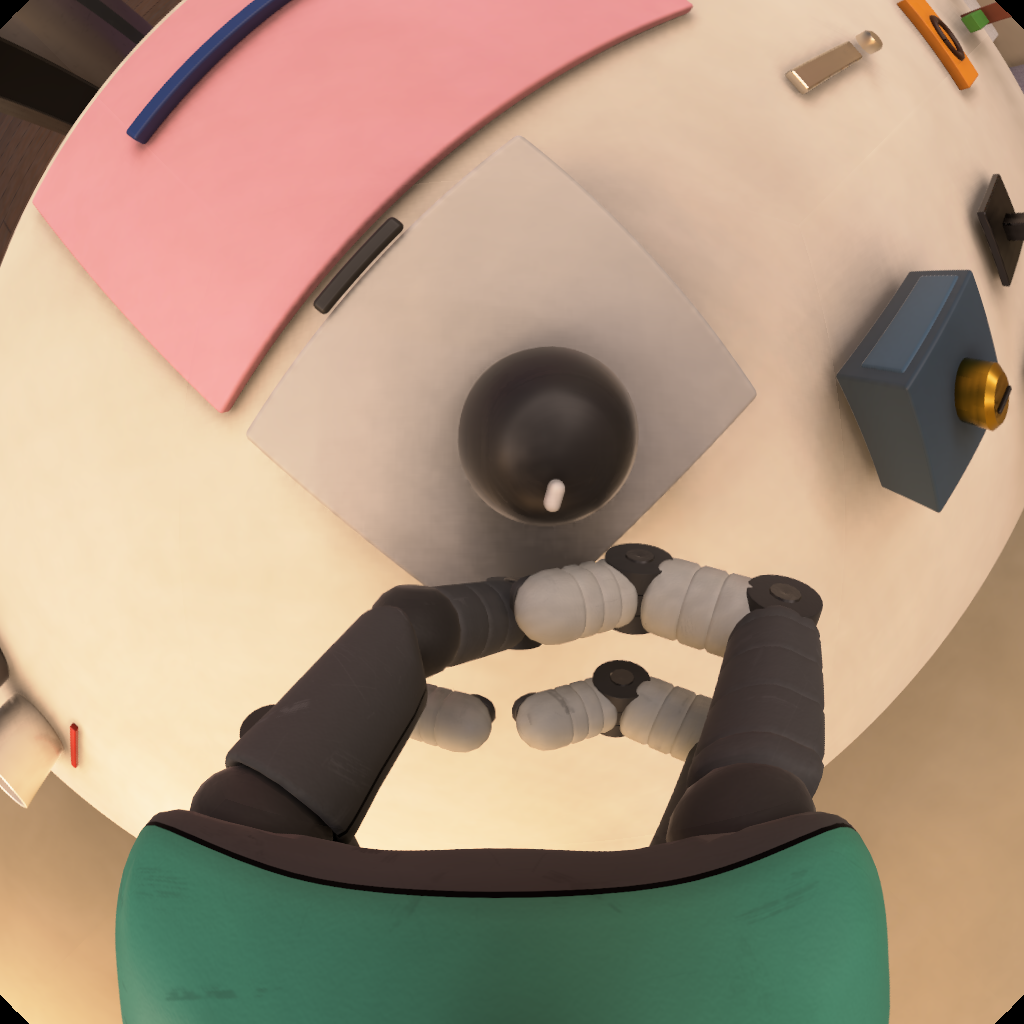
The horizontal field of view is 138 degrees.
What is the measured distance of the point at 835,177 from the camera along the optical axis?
0.125 metres

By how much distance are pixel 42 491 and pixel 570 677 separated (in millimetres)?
336

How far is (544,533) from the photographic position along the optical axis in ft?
0.381

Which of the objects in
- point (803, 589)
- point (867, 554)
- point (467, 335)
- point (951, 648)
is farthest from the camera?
point (951, 648)

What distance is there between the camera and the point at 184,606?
6.90 inches

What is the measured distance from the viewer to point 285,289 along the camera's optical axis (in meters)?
0.126

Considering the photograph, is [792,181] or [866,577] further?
[866,577]

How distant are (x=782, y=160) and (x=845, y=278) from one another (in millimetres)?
67

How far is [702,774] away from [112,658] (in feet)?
1.095

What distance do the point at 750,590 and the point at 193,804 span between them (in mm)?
98

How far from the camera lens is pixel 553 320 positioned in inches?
3.81

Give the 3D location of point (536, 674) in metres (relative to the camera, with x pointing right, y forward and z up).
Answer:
(0.012, 0.204, -0.082)

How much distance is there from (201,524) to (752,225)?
0.285 metres

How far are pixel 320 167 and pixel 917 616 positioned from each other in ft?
1.614

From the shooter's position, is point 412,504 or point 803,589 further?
point 412,504

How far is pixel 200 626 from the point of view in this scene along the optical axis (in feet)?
0.590

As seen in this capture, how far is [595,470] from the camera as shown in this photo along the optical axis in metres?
0.080

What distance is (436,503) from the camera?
0.110 m

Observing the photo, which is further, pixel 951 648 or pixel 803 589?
pixel 951 648

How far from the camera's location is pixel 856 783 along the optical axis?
534mm

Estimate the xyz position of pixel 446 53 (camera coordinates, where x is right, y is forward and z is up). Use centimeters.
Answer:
(-2.6, 9.5, 18.2)

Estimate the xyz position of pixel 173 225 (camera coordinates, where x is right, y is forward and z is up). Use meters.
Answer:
(-0.141, 0.107, 0.120)

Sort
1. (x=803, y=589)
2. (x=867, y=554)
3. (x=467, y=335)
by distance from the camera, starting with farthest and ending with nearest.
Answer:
(x=867, y=554) > (x=467, y=335) > (x=803, y=589)
